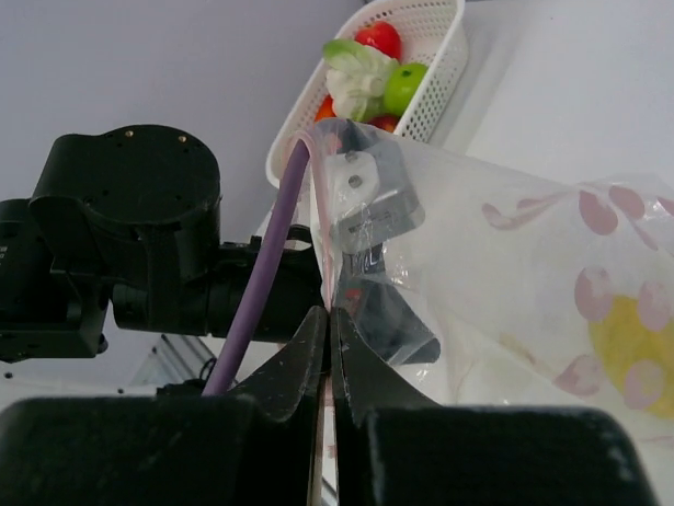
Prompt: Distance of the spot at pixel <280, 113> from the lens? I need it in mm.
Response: Approximately 798 mm.

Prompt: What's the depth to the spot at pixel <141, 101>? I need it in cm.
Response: Depth: 64.7 cm.

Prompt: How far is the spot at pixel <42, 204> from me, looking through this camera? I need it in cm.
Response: Roughly 16.5 cm.

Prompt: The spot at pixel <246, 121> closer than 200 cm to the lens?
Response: Yes.

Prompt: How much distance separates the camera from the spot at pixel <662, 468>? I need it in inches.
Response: Looks like 12.6 in.

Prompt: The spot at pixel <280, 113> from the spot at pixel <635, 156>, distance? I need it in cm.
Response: Roughly 57.3 cm.

